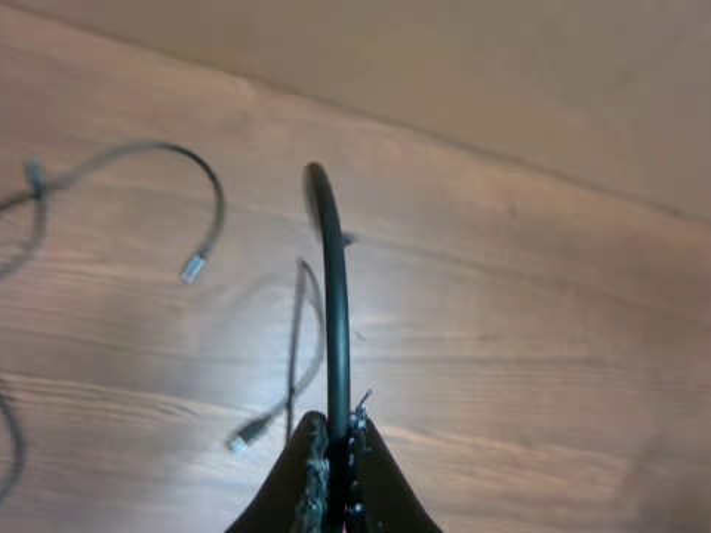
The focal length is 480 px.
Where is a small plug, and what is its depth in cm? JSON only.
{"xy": [248, 434], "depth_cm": 48.2}
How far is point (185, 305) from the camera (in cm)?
49.5
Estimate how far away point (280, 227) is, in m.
0.550
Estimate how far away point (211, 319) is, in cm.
50.0
